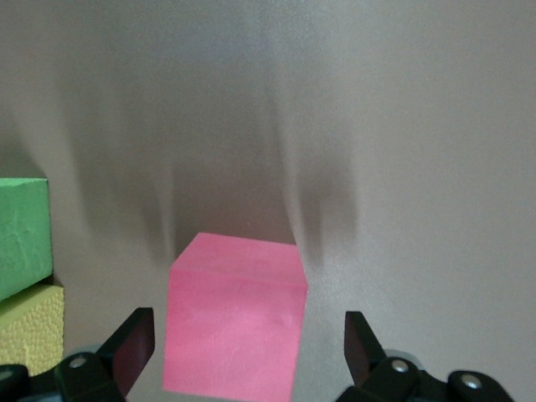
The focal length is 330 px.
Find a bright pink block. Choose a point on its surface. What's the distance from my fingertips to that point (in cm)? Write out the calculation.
Where the fingertips would meet: at (250, 327), depth ~ 16.4 cm
Bright pink block: at (235, 327), depth ~ 13.9 cm
Ahead = object depth - fingertip depth = 13.9 - 16.4 = -2.5 cm
Right of the fingertips ~ -0.5 cm
Down from the fingertips ~ -0.9 cm
Straight-line distance = sqrt(ahead**2 + right**2 + down**2) = sqrt((-2.5)**2 + (-0.5)**2 + (-0.9)**2) = 2.7 cm
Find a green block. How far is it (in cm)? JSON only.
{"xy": [21, 234], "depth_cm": 17.3}
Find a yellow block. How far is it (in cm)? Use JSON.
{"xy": [29, 327], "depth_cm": 17.5}
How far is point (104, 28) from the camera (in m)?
0.175
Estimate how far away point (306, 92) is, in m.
0.179
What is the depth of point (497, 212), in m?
0.189
